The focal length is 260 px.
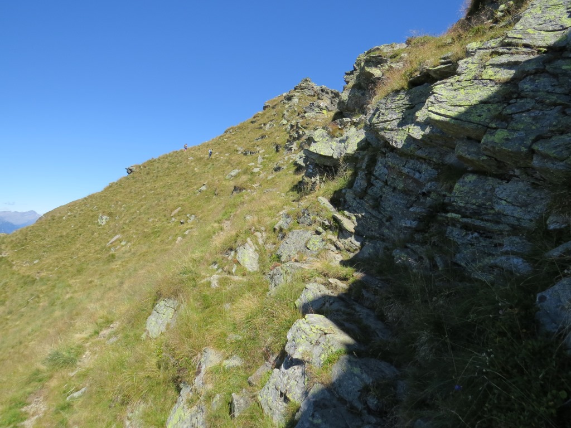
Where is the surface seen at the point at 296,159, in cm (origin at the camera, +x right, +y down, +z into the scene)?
(88, -439, 2125)

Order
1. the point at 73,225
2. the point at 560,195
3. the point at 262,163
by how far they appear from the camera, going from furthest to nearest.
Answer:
the point at 73,225, the point at 262,163, the point at 560,195

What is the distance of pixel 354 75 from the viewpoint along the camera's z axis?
901 inches

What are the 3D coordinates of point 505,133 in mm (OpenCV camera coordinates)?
(4611, -1689, 5512)

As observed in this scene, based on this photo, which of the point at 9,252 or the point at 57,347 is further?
the point at 9,252

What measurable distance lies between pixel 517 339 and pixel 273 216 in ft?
34.3

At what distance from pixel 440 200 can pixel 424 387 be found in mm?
4532

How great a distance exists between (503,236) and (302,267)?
200 inches

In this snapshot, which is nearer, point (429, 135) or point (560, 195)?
point (560, 195)

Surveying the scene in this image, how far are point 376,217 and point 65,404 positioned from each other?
1144cm

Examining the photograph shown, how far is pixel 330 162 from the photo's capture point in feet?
44.7

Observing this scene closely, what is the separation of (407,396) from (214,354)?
4.76 m

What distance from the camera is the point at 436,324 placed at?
181 inches

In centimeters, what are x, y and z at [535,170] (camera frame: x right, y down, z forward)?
(489, -86, 515)

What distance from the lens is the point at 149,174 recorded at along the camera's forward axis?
40.7 meters

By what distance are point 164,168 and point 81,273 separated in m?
21.8

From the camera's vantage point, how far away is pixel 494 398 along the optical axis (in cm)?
283

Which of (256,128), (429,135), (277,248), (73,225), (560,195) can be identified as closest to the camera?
(560,195)

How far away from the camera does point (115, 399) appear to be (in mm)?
7203

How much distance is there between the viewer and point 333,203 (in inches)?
453

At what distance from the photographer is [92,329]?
1136cm

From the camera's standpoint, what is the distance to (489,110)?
6.02 metres
